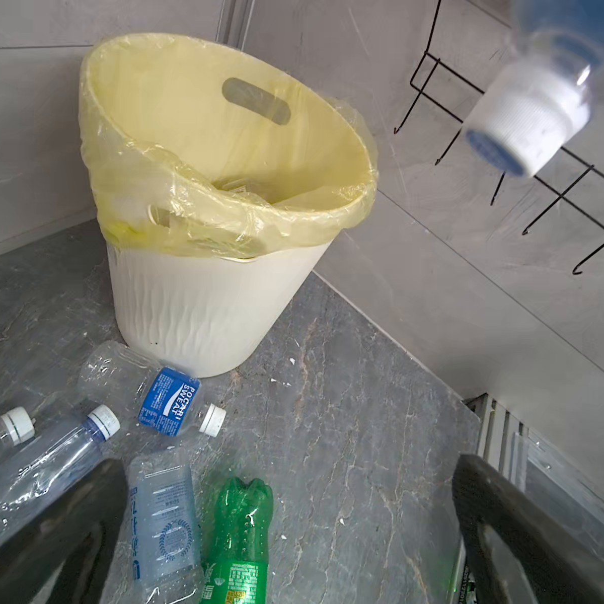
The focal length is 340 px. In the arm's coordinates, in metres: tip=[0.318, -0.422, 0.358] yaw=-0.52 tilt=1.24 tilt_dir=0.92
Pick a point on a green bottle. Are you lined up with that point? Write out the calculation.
Green bottle: pixel (240, 527)
Spot straight below the gripper: (175, 581)
Offset right in the picture ≈ 0.055 m
Offset up in the picture ≈ 0.039 m
Picture right, in the arm's axes = (cos(yaw), sin(yaw)) = (cos(-0.52), sin(-0.52)) = (0.868, -0.497)
Picture up, in the arm's axes = (-sin(yaw), cos(yaw)) = (0.497, 0.868)
Move = offset right * picture right + offset up * picture up = 0.055 * (0.868, -0.497) + 0.039 * (0.497, 0.868) = (0.067, 0.007) m
Target = tip + move = (0.318, -0.422) + (0.067, 0.007) = (0.385, -0.415) m
Distance to move = sqrt(0.067^2 + 0.007^2) = 0.067 m
Lined up (within 0.02 m)? 0.067 >= 0.02, so no
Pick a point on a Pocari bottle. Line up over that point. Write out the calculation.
Pocari bottle: pixel (169, 402)
Spot straight below the gripper: (175, 581)
Offset right in the picture ≈ -0.037 m
Offset up in the picture ≈ 0.140 m
Picture right, in the arm's axes = (cos(yaw), sin(yaw)) = (cos(-0.52), sin(-0.52)) = (0.868, -0.497)
Picture up, in the arm's axes = (-sin(yaw), cos(yaw)) = (0.497, 0.868)
Move = offset right * picture right + offset up * picture up = -0.037 * (0.868, -0.497) + 0.140 * (0.497, 0.868) = (0.037, 0.140) m
Target = tip + move = (0.318, -0.422) + (0.037, 0.140) = (0.355, -0.282) m
Distance to move = sqrt(0.037^2 + 0.140^2) = 0.145 m
Lined up before the move (within 0.02 m)? 0.145 >= 0.02, so no
